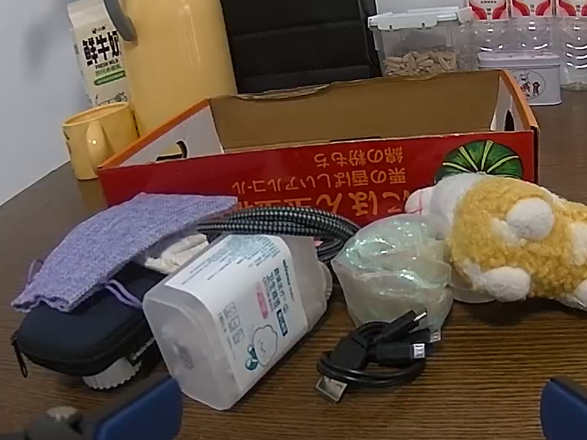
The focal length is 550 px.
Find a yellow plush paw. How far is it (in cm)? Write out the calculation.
Pixel: (541, 248)
Edge pixels: (510, 302), (533, 183)
Size in the image = sqrt((533 - 510)^2 + (302 - 183)^2) = 121 px
True size: about 5.8 cm
Depth = focal length * true size / size in the image = 550 * 5.8 / 121 = 26.4 cm
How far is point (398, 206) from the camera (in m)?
0.377
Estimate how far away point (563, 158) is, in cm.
49.2
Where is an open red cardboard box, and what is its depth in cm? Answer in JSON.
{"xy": [318, 167], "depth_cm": 36.9}
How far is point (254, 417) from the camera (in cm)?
24.4
